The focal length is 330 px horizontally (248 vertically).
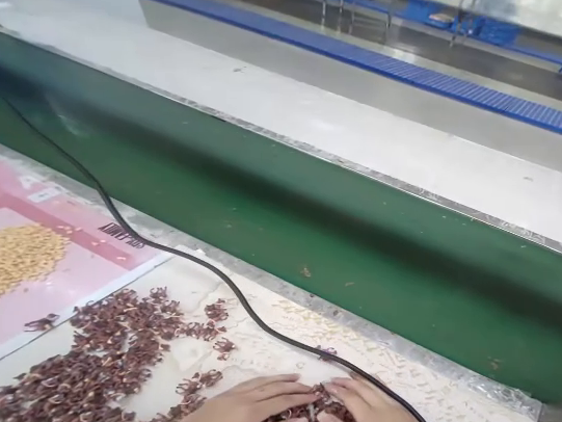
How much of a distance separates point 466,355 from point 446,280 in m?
0.17

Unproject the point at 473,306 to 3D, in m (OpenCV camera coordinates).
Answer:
(0.314, 0.204, 0.461)

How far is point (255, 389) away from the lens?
346mm

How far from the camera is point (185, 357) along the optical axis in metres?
0.44

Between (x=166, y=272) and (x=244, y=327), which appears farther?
(x=166, y=272)

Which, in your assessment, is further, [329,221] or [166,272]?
[329,221]

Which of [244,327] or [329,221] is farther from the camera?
[329,221]

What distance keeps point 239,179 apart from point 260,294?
36.3cm

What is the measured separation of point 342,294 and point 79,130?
75.3cm

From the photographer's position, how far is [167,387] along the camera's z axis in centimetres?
40.1

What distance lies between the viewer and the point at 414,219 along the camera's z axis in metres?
0.65

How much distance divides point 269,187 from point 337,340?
44.2cm

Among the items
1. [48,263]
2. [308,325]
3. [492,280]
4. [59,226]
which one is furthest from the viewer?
[59,226]

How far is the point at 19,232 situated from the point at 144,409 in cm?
42.3

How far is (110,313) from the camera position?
19.39 inches

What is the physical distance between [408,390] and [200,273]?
1.254ft

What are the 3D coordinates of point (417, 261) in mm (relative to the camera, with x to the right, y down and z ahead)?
(245, 118, 552)

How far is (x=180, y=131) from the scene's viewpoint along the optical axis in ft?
3.08

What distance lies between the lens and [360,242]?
1.971 ft

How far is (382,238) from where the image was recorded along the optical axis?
60.6 cm

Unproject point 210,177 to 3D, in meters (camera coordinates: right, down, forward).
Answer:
(-0.130, -0.082, 0.770)

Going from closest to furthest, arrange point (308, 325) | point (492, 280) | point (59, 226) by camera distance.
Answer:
1. point (308, 325)
2. point (492, 280)
3. point (59, 226)

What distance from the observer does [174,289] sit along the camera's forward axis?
0.53 meters
